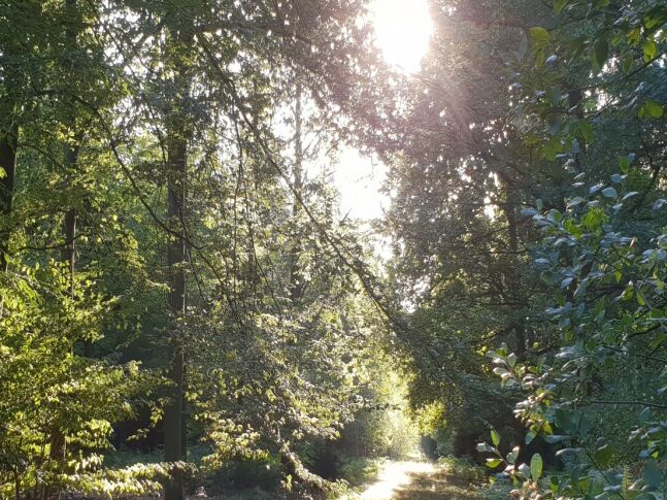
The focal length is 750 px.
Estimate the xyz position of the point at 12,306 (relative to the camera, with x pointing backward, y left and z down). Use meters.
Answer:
(-7.82, 3.44, 0.61)

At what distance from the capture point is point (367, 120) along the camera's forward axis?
719cm

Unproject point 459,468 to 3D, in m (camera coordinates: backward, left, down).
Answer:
(-27.23, -4.57, 8.00)

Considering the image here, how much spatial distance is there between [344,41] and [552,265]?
188 inches

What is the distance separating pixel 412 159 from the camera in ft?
25.5

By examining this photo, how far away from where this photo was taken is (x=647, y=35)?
2339 millimetres

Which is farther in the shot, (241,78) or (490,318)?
(490,318)

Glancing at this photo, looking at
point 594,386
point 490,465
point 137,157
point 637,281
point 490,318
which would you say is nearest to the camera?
point 490,465

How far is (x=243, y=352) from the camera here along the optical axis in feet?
22.7

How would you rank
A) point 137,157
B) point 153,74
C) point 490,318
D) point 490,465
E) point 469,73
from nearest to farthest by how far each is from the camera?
point 490,465, point 153,74, point 469,73, point 137,157, point 490,318

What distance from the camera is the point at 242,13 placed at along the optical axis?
7674 mm

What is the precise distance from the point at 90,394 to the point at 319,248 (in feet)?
14.4

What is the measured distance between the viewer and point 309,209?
7128mm

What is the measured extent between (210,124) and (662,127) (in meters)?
9.50

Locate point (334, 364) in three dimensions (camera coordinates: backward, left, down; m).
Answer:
(-8.74, 0.00, 1.35)

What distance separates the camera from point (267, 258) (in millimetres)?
7692

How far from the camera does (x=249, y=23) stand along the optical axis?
7174mm

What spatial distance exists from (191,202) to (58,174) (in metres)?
2.62

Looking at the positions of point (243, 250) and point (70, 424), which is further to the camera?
point (70, 424)

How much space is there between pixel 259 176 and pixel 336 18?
167 centimetres

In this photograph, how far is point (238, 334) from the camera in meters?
7.10

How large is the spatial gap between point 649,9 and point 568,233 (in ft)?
2.79

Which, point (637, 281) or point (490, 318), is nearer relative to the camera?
point (637, 281)
